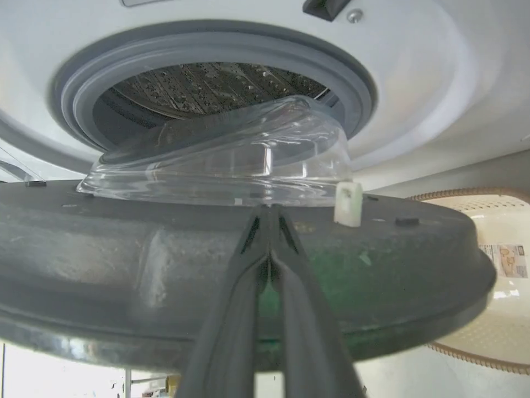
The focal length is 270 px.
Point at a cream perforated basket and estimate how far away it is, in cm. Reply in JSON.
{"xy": [520, 339], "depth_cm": 38.0}
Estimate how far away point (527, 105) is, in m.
0.228
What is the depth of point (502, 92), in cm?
20.6
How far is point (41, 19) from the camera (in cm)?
14.3
